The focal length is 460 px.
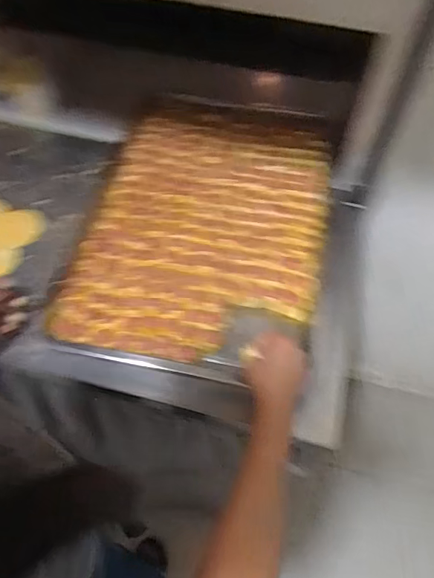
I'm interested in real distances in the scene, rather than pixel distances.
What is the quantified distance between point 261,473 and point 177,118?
70.6cm

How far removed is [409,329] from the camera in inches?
49.79

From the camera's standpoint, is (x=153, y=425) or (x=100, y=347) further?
(x=153, y=425)

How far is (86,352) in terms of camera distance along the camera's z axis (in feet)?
1.955

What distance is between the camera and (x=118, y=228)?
0.736 meters

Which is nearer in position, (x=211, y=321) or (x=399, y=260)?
(x=211, y=321)

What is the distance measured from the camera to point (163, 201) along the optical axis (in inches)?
30.49

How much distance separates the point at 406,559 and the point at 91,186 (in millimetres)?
1234

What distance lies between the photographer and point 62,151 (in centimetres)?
89.4

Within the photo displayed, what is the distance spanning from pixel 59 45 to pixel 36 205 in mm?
775

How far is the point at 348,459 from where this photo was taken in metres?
1.346

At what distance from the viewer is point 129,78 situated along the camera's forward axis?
1283 millimetres

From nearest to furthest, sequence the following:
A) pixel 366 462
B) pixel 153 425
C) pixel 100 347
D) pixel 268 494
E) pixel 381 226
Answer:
1. pixel 268 494
2. pixel 100 347
3. pixel 153 425
4. pixel 381 226
5. pixel 366 462

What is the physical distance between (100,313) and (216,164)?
36.5 cm

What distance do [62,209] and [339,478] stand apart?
107.1 centimetres

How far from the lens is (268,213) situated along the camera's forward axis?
77.4cm

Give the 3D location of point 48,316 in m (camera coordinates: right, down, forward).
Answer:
(-0.238, 0.038, 0.643)

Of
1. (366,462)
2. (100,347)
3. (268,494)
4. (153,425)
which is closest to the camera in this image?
(268,494)

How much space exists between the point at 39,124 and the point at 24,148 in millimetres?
94

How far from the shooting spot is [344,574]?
119.7cm

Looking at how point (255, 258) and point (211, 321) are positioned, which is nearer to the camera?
point (211, 321)

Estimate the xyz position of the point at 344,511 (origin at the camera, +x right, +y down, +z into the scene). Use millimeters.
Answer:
(358, 626, 1281)

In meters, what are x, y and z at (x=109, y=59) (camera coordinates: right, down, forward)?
(-0.300, -0.641, 1.274)
